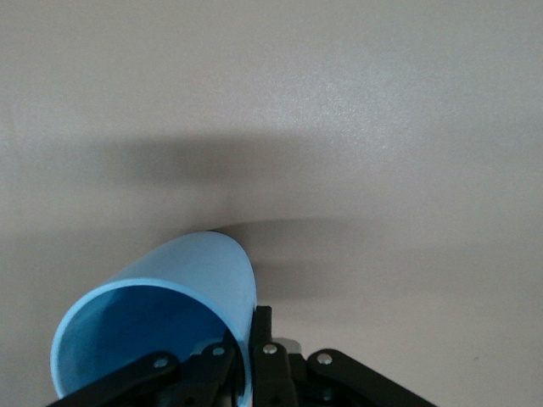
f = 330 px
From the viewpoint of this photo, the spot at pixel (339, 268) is 0.23 m away.
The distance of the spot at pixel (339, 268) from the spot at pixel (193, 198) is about 0.11 m.
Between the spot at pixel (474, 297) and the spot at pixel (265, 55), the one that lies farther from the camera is the spot at pixel (474, 297).
